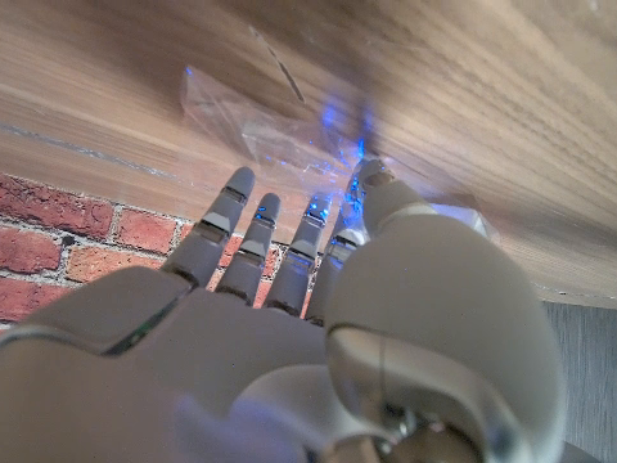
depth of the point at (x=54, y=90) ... 0.152 meters
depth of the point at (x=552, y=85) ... 0.093 meters
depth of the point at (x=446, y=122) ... 0.119 meters
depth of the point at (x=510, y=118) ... 0.111 meters
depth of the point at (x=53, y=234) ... 0.432 meters
